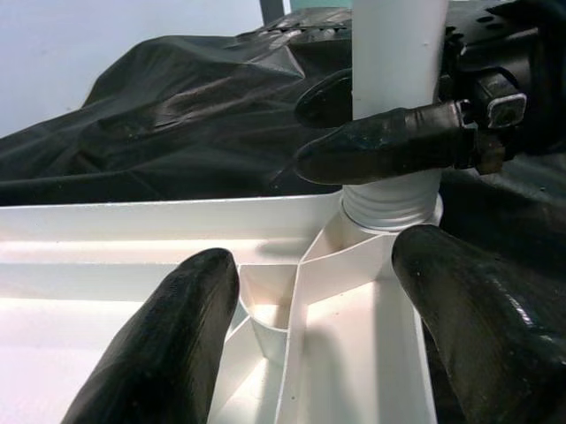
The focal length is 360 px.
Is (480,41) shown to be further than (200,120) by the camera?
No

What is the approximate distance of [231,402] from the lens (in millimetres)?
144

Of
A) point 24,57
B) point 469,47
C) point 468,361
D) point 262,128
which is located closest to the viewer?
point 468,361

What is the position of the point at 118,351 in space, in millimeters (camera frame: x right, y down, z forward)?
(-29, 23, 60)

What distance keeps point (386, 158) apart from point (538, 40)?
0.218ft

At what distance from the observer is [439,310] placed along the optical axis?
0.080 meters

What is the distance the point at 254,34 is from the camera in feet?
1.825

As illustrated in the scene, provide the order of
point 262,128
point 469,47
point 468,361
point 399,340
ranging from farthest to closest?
point 262,128, point 399,340, point 469,47, point 468,361

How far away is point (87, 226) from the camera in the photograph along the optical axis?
22.1 cm

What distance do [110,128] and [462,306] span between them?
36.7 centimetres

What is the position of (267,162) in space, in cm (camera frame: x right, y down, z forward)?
(-1.6, -4.1, 28.3)

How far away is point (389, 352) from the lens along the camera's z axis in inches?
6.03

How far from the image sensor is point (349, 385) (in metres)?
0.146

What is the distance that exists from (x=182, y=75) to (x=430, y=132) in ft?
1.198

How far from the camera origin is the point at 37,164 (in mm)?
321

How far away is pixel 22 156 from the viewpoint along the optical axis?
0.336 metres

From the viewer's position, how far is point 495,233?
201 millimetres

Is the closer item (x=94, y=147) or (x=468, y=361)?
(x=468, y=361)

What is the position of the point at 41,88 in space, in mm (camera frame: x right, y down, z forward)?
(-329, -167, 473)

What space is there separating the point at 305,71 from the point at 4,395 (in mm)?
372

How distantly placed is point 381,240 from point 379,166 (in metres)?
0.045

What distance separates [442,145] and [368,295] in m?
0.079

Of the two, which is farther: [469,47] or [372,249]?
[372,249]
